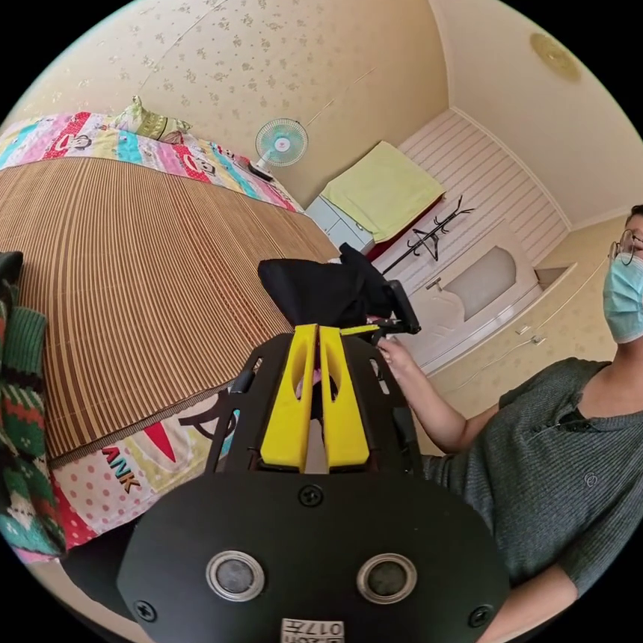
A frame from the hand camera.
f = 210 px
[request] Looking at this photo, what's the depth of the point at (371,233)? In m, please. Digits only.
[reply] 2.21
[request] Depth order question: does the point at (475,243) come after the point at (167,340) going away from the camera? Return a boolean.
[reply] True
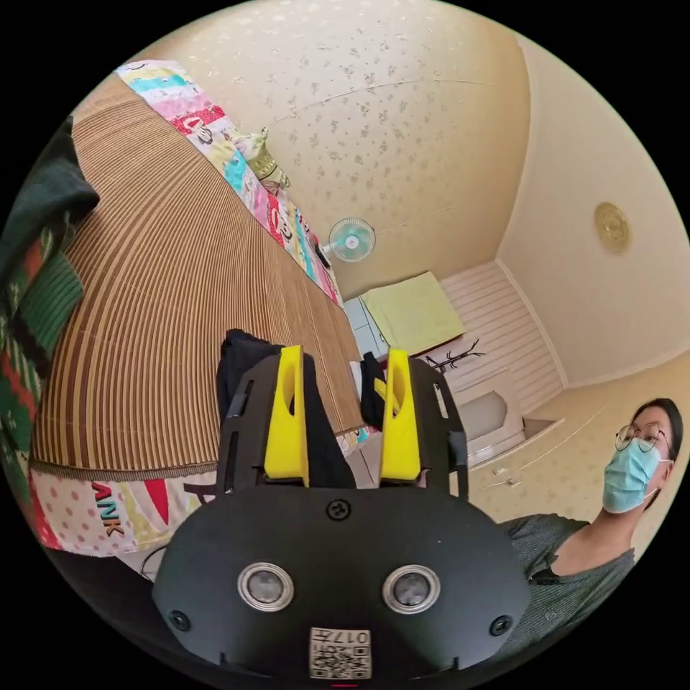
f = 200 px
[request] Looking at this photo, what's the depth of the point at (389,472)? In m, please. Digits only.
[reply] 0.06
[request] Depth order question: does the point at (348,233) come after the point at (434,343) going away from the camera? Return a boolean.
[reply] False
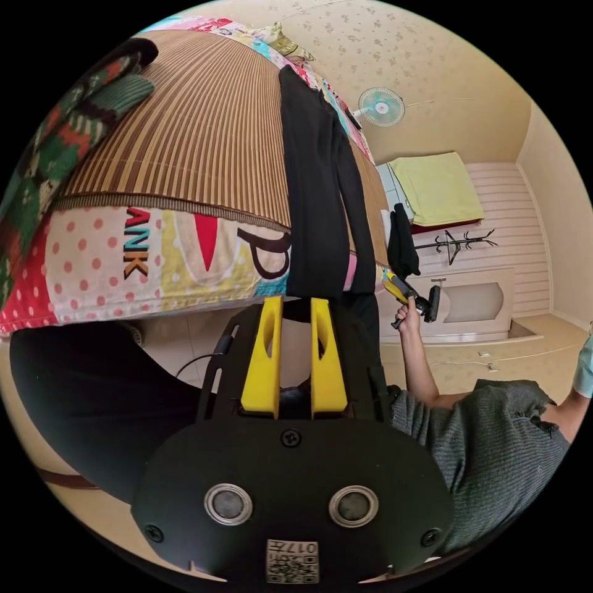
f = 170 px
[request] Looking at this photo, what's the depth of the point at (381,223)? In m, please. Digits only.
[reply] 0.95
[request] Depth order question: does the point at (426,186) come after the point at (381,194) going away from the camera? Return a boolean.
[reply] True
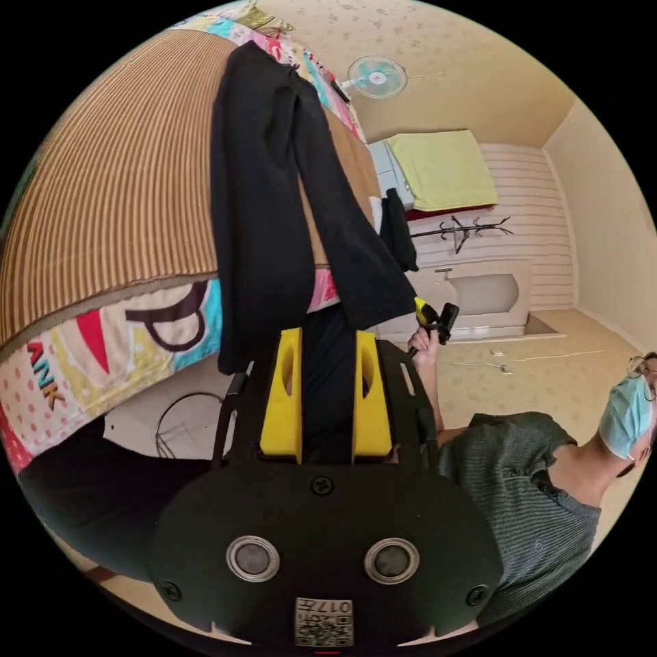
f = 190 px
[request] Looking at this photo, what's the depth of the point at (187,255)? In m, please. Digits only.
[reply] 0.20
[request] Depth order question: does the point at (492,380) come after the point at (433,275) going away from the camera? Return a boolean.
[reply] False
